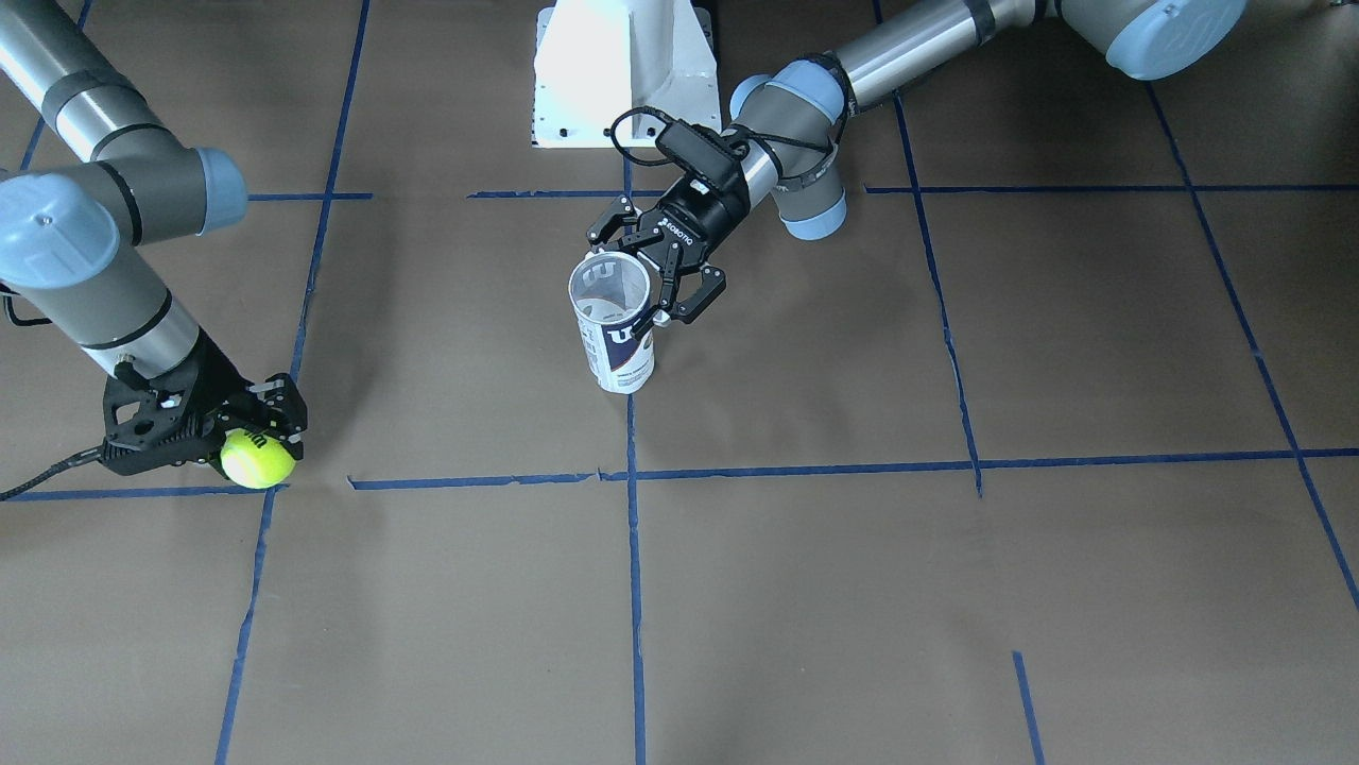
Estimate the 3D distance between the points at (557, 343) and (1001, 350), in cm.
55.5
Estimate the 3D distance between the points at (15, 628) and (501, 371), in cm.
54.7
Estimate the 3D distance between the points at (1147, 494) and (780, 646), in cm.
46.8
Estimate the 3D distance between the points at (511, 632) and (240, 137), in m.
0.777
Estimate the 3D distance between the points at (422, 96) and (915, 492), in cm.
86.6
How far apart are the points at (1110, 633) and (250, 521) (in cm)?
93.4
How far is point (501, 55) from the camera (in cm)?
108.4
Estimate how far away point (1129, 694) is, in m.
0.763
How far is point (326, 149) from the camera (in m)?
1.005
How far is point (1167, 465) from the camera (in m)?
0.872
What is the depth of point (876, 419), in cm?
87.9
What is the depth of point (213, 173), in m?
0.666
